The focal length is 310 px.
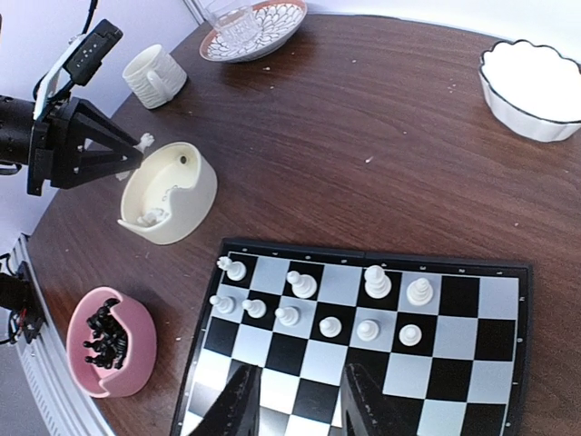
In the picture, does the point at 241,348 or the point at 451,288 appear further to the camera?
the point at 241,348

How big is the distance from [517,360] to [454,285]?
0.258 ft

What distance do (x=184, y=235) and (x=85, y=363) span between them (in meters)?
0.209

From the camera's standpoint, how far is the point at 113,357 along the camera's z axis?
0.282 m

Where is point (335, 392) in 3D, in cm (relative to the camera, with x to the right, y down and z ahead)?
(3.0, 13.2, 20.3)

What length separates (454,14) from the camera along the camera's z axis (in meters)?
0.369

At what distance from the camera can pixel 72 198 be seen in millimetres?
493

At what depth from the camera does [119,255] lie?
36.9 centimetres

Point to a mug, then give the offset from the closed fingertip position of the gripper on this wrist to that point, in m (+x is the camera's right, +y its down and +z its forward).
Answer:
[154,74], offset (-0.233, -0.287, 0.345)

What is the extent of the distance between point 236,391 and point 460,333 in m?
0.185

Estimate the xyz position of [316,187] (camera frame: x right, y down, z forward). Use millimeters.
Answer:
(22, -28, 312)

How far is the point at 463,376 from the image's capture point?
0.177 meters

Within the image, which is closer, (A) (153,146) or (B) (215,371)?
(B) (215,371)

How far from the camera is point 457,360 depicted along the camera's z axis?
0.184 metres

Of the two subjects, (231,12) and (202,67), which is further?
(202,67)

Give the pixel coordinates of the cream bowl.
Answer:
(168,193)

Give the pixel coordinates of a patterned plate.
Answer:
(254, 16)

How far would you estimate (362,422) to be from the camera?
0.065 metres

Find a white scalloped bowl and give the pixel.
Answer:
(536, 86)

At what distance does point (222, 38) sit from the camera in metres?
0.524

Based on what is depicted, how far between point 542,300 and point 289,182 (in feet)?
0.890
